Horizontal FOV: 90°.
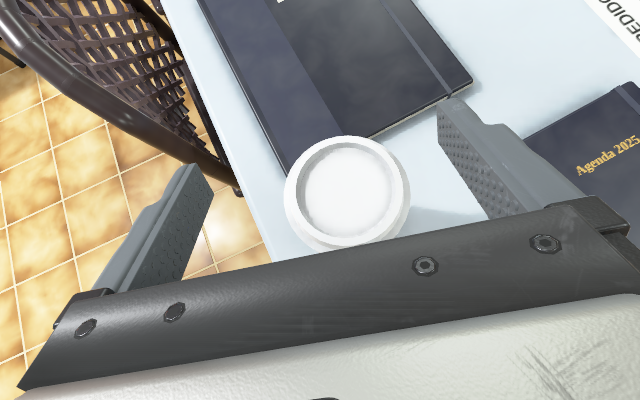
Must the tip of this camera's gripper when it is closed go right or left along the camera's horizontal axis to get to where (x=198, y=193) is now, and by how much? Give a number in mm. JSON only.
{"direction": "left", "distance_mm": 54}

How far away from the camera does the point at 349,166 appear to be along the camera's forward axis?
0.235m

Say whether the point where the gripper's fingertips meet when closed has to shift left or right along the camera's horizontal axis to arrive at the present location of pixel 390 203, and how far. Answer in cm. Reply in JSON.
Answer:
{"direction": "right", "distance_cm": 5.1}

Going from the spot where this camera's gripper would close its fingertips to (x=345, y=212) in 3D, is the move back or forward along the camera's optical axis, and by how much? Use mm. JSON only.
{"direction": "forward", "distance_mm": 75}

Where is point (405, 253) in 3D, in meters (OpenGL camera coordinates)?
(0.017, -0.010, -0.062)

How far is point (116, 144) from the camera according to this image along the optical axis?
4.254 ft

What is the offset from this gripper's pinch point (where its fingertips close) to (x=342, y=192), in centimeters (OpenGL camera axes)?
(1.8, -1.7, -7.9)

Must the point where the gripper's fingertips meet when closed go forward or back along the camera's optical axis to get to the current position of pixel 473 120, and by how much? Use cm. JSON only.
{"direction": "back", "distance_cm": 3.3}

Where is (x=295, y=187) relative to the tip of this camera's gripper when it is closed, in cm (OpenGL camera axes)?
(-1.6, -1.3, -7.9)

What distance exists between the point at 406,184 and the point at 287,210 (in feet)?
0.293

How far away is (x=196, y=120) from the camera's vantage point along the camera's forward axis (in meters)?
1.280

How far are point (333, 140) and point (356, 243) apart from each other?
0.252ft

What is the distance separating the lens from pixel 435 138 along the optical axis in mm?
366

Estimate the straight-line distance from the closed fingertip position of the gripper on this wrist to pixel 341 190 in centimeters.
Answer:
8.3

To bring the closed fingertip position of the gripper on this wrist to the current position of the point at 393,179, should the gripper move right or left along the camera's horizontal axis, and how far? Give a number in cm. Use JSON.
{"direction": "right", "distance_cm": 5.3}

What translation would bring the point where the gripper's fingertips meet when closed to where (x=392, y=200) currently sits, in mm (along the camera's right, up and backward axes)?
(52, -23, -71)

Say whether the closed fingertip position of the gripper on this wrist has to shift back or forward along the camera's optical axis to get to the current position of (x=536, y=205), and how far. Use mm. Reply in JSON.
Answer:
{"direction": "back", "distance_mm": 71}

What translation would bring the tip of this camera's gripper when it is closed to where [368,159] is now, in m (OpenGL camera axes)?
(0.037, 0.007, -0.083)

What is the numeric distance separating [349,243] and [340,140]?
0.075 meters

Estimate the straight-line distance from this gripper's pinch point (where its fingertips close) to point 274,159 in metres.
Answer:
0.240
